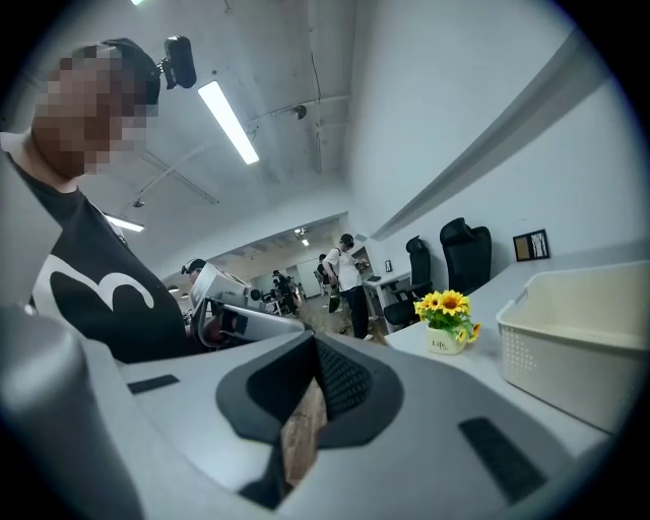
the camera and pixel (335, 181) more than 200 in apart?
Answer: No
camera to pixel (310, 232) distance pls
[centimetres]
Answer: About 490.7 cm.
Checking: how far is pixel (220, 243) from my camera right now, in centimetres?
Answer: Looks like 295.7 cm.
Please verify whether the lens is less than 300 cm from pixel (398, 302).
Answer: Yes
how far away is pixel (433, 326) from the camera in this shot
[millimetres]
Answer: Roughly 365 mm from the viewpoint.
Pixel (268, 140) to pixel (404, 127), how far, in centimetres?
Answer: About 191.0 cm.
